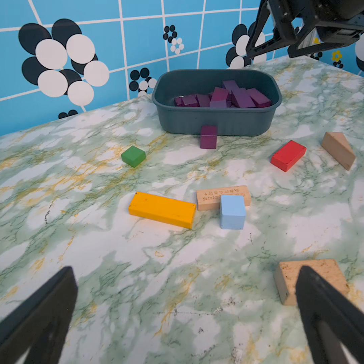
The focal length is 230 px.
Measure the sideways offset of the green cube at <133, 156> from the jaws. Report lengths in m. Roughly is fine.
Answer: 0.08 m to the left, approximately.
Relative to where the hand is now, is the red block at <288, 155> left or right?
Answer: right
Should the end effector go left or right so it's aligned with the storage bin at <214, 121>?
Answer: Right!
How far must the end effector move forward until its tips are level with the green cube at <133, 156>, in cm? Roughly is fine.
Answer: 28 cm from the fingertips.
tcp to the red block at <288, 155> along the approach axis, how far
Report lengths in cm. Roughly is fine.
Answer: The red block at <288, 155>: 27 cm.
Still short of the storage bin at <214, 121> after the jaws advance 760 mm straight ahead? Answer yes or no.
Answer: No.
